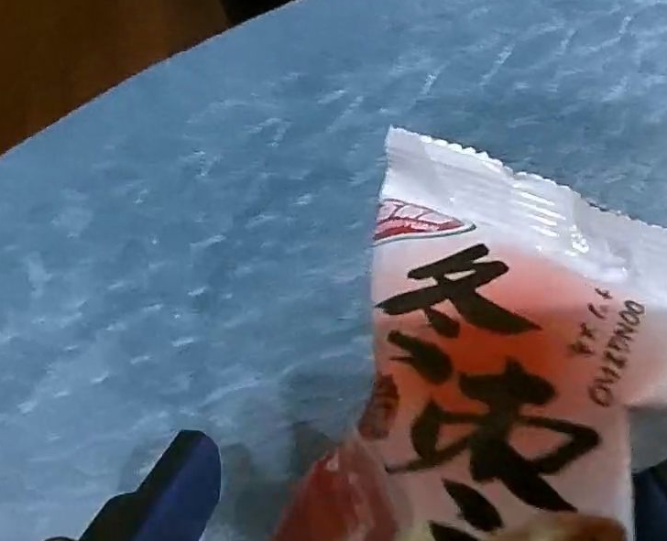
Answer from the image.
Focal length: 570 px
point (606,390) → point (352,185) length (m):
0.085
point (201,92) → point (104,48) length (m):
1.101
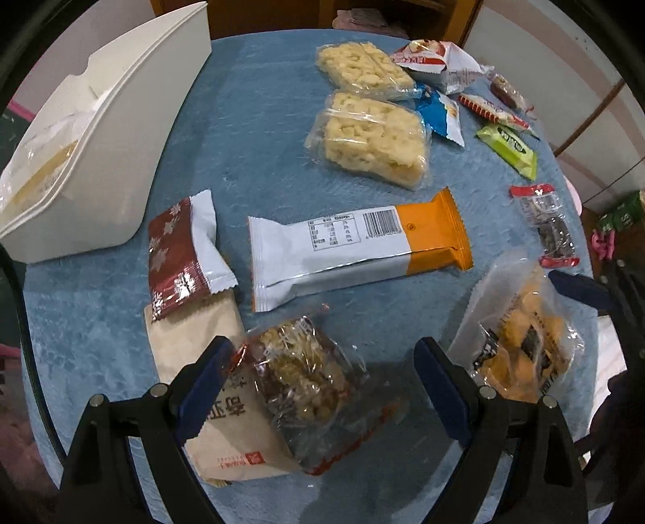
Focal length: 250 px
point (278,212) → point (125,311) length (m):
0.122
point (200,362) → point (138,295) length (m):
0.086
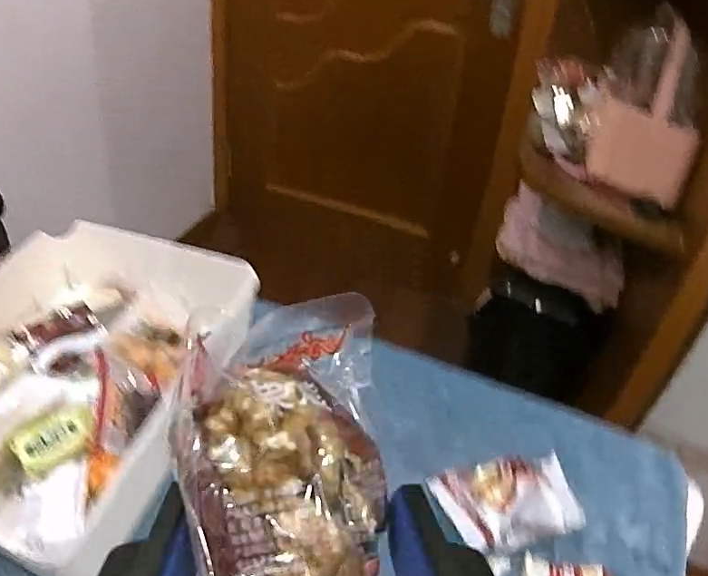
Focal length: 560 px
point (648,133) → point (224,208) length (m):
1.388
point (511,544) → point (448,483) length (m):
0.072
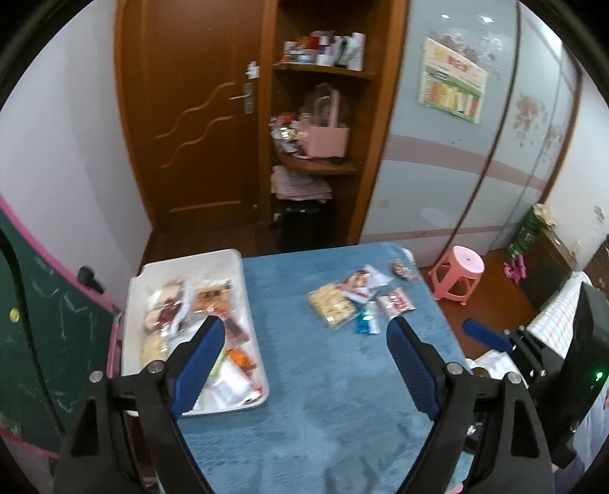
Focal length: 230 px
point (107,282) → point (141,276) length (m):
0.742
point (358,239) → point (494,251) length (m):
1.738
